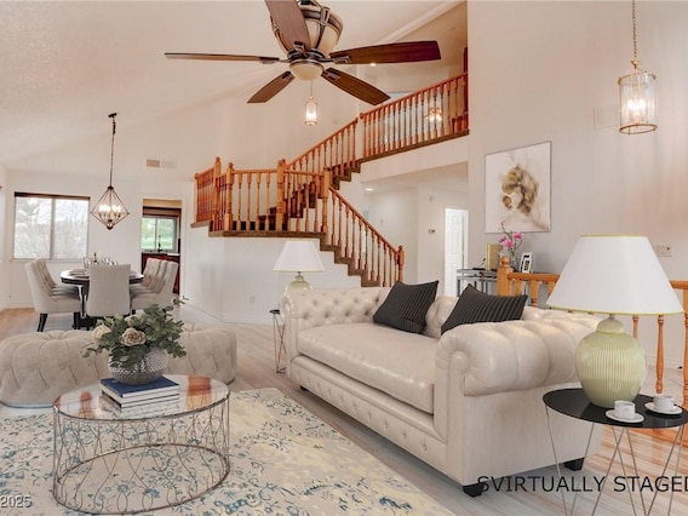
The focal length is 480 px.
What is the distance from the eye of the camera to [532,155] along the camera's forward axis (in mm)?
5636

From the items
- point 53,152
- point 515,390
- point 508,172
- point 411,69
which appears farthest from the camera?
point 411,69

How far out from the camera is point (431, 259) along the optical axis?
981 cm

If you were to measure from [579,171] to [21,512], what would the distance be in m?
5.38

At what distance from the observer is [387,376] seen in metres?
2.65

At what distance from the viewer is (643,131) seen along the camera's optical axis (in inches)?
177

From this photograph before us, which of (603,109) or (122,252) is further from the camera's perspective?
(122,252)

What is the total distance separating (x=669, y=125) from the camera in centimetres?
447

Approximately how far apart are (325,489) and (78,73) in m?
4.31

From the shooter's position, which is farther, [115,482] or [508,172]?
[508,172]

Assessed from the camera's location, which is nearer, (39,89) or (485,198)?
(39,89)

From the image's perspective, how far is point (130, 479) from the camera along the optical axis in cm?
231

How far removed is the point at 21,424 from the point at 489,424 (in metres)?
2.81

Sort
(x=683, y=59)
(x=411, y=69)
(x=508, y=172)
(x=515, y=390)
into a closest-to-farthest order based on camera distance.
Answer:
(x=515, y=390) < (x=683, y=59) < (x=508, y=172) < (x=411, y=69)

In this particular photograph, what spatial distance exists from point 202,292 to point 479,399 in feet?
22.7

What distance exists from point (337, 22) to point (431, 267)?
7.33m

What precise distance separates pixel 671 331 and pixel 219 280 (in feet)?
19.1

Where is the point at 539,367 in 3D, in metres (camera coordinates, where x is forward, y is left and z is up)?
(2.16, -0.88, -0.49)

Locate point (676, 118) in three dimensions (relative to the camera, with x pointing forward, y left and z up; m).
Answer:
(4.42, -3.07, 1.29)

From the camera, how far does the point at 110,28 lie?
3.73 m

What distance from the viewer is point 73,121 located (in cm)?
657

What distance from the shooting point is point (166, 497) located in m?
2.15

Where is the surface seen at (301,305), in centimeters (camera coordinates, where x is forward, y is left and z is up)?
(387, 34, -38)
